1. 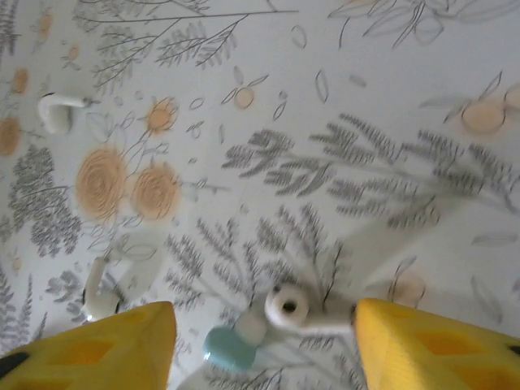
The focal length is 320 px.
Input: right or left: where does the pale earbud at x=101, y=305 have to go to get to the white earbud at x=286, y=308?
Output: Right.
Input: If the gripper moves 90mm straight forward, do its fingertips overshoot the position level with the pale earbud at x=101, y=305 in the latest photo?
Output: Yes.
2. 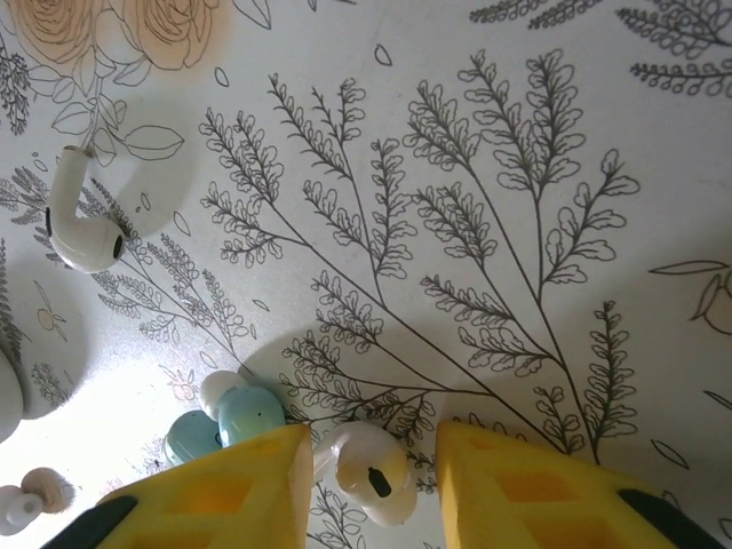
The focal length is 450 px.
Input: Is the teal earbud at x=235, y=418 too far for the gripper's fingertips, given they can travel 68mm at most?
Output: No.
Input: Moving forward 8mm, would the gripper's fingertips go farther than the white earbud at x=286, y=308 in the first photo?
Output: No.
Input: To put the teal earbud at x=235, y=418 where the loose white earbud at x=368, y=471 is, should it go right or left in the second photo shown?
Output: Right.
